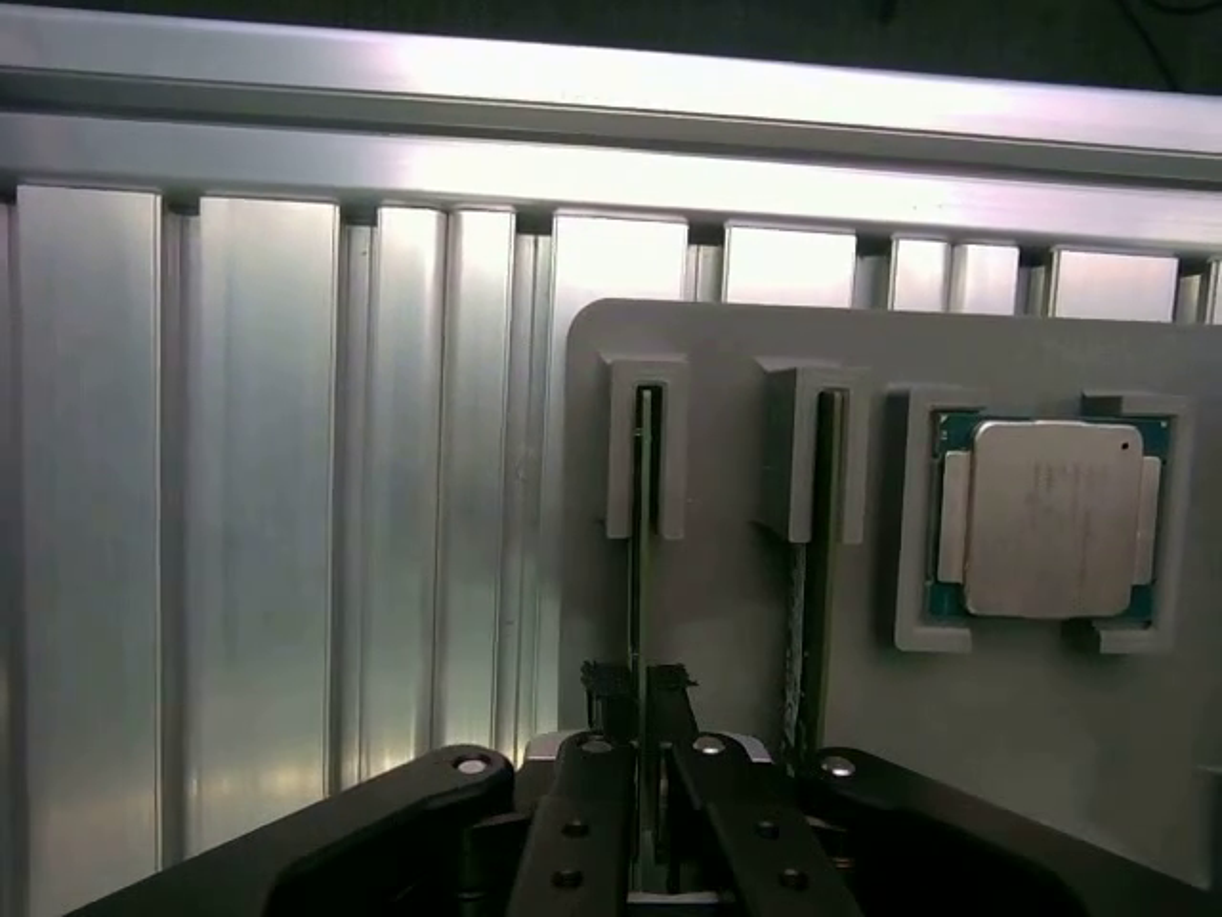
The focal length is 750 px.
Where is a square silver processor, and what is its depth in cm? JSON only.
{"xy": [1045, 514], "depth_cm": 16.1}
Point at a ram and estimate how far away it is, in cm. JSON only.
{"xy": [646, 574], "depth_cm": 14.9}
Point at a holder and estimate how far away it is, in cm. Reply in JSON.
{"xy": [799, 459], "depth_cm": 15.1}
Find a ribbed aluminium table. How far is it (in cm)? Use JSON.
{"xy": [270, 533], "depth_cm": 17.6}
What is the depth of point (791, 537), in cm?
15.2
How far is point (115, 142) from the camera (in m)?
0.166
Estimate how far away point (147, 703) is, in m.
0.178
